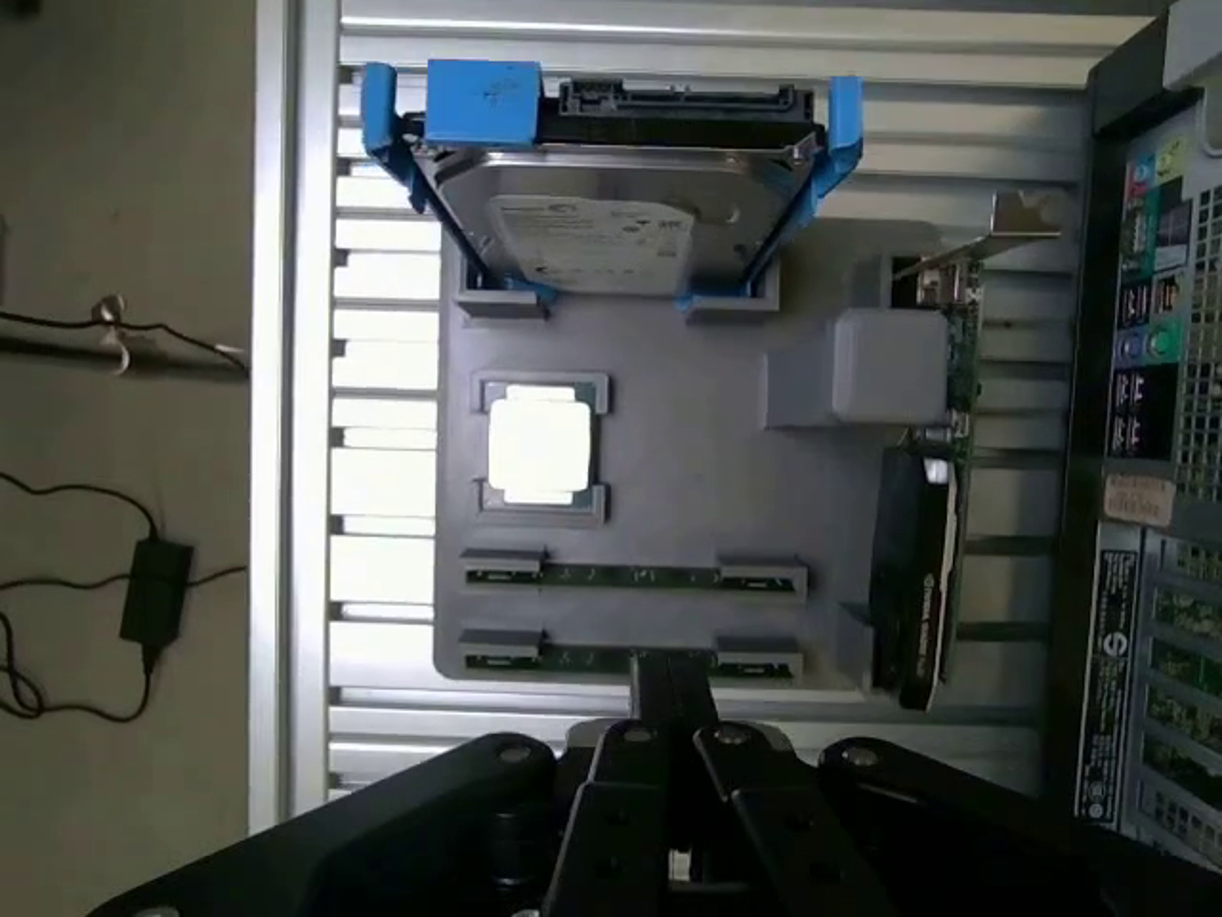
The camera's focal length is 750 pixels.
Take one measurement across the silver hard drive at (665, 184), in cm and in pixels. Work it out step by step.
Real size ≈ 11.3 cm
Edges: (388, 171), (830, 192)
Size in the image = √((830 - 388)² + (192 - 171)²) = 442 px
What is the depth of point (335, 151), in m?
0.34
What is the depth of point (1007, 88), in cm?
32.8
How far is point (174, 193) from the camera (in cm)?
120.6
